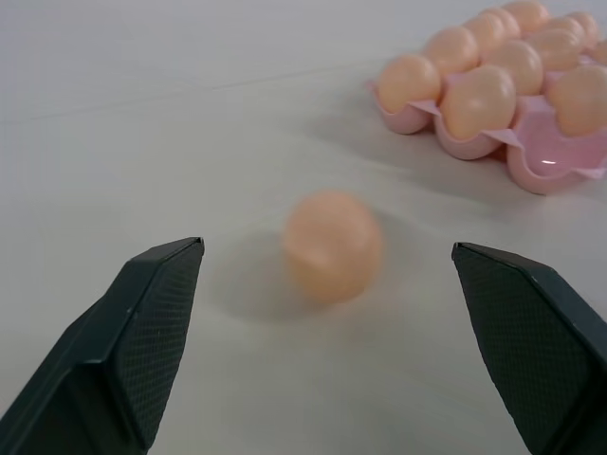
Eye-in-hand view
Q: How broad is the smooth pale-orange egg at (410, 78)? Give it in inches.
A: 1.3 in
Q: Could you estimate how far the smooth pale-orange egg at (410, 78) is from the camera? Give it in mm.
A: The smooth pale-orange egg at (410, 78) sits about 201 mm away.
